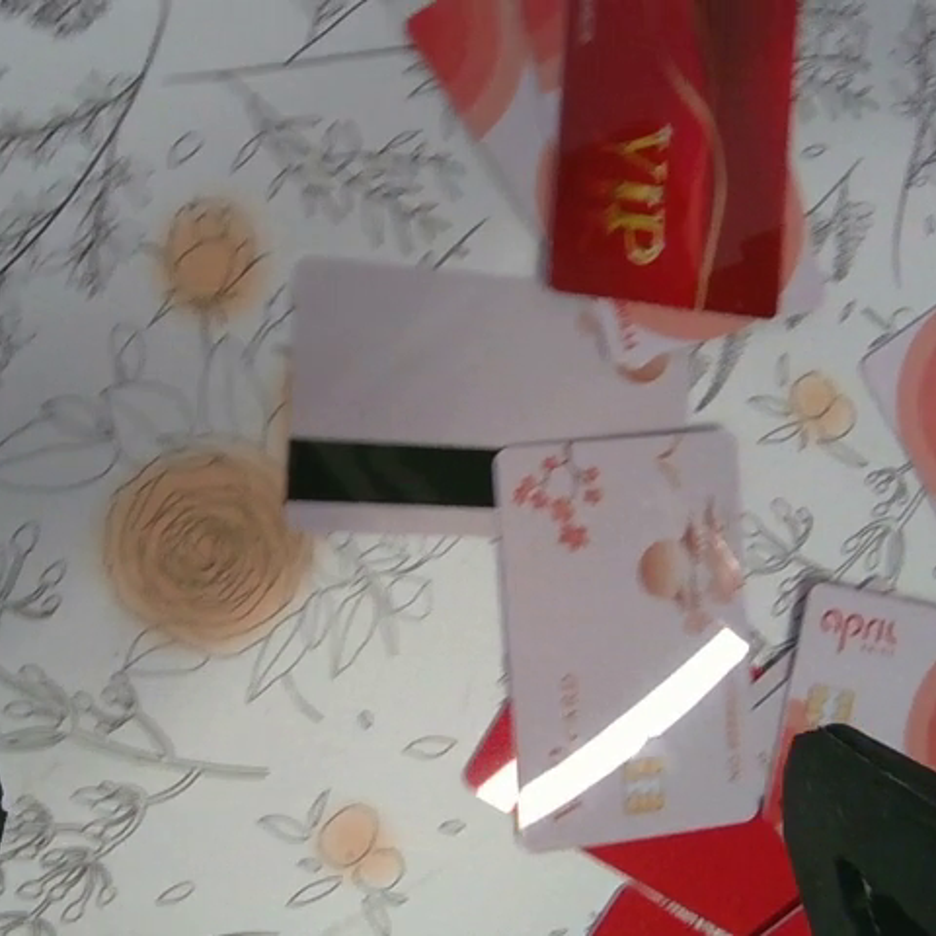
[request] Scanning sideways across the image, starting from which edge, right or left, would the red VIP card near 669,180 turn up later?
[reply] left
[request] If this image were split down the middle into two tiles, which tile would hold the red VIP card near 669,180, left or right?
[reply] right
